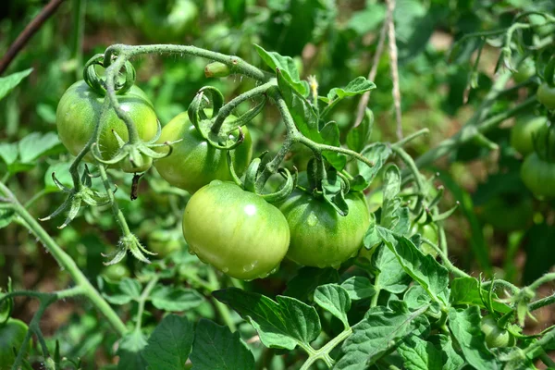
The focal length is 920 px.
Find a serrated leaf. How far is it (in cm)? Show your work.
Pixel: (275, 317)
Opposite edges: (213, 292), (317, 335)
Span in pixels = √((317 − 213)² + (335 − 292)²) = 113 px
Actual span ≈ 6.9 cm
Distance = focal length × actual span / span in pixels = 920 × 6.9 / 113 = 56.2 cm
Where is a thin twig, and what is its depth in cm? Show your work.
Pixel: (372, 73)
Opposite edges: (356, 126), (386, 19)
Span in pixels = √((386 − 356)² + (126 − 19)²) = 111 px
Actual span ≈ 9.5 cm
Distance = focal length × actual span / span in pixels = 920 × 9.5 / 111 = 78.7 cm
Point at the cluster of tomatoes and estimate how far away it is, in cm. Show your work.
Pixel: (215, 194)
Opposite edges: (59, 103), (342, 261)
Span in pixels = √((342 − 59)² + (261 − 103)²) = 324 px
Actual span ≈ 19.1 cm
Distance = focal length × actual span / span in pixels = 920 × 19.1 / 324 = 54.2 cm
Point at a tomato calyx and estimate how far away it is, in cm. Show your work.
Pixel: (218, 118)
Opposite edges: (190, 104), (244, 136)
Span in pixels = √((244 − 190)² + (136 − 104)²) = 63 px
Actual span ≈ 3.8 cm
Distance = focal length × actual span / span in pixels = 920 × 3.8 / 63 = 55.5 cm
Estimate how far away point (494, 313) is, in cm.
53.1
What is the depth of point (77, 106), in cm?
54.3
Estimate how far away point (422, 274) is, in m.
0.542
